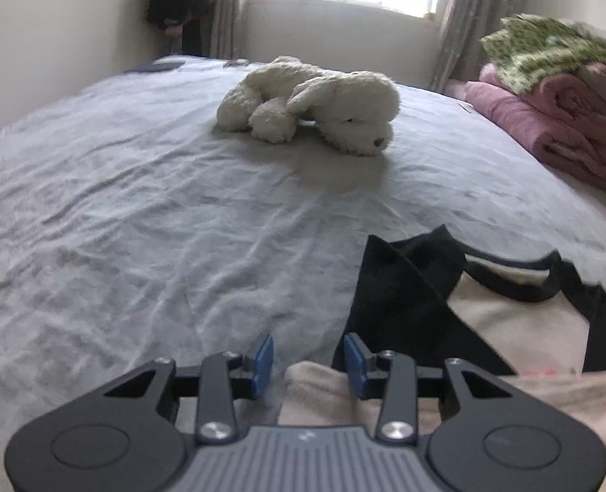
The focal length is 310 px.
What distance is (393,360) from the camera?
0.10m

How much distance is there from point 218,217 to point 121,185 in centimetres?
13.5

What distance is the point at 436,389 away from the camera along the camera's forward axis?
0.09 metres

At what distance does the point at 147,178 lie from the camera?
30.5 centimetres

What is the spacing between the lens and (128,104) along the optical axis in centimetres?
59.4

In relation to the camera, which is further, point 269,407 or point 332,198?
point 332,198

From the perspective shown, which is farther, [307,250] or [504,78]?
[504,78]

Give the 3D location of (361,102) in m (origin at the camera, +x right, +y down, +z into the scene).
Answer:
(0.078, -0.196, 0.384)

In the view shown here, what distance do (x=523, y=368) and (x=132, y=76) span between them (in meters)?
1.39

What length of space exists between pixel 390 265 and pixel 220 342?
121 millimetres

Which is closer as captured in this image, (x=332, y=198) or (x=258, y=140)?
(x=332, y=198)

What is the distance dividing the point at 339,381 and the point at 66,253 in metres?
0.23

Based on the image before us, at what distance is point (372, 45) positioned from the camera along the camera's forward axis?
1892 mm

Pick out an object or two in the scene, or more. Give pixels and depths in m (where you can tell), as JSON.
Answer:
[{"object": "cream shirt", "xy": [513, 323], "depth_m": 0.195}, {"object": "bed", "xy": [144, 207], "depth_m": 0.262}, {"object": "green patterned cloth", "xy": [549, 46]}]

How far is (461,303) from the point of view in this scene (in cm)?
20.4

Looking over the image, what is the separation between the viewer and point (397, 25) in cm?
176.8

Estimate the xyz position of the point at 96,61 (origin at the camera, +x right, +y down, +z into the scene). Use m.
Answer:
(-1.252, -1.155, 1.327)

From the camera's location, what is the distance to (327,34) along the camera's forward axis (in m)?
1.90
